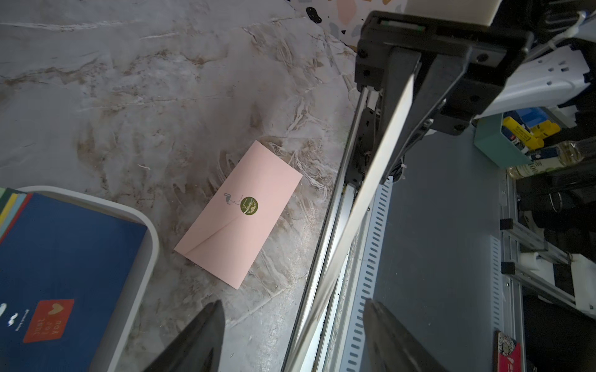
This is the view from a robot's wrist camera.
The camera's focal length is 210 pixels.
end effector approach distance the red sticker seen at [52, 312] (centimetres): 8.0
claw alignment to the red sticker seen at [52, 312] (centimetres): 25.3 to the left, 11.4 down
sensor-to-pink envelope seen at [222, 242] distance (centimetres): 33.1
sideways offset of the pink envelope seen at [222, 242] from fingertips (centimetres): 11.4 to the left
